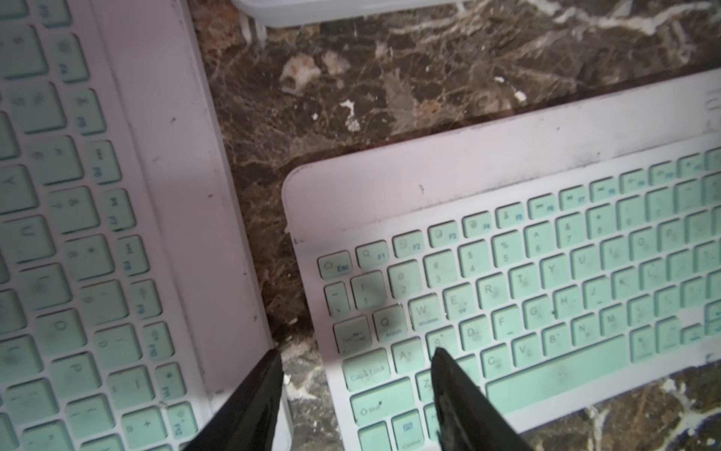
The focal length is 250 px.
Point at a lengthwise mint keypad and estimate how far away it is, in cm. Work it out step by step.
Position in the image: (557, 279)
Opposite edges: (515, 201), (566, 390)
Apparent size = √((566 - 515)² + (390 - 201)²) = 196 px
True size ≈ 10.1 cm
Depth = focal length × true size / apparent size = 250 × 10.1 / 196 = 12.9 cm
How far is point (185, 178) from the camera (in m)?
0.10
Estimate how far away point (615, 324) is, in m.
0.13
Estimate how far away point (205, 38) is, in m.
0.10
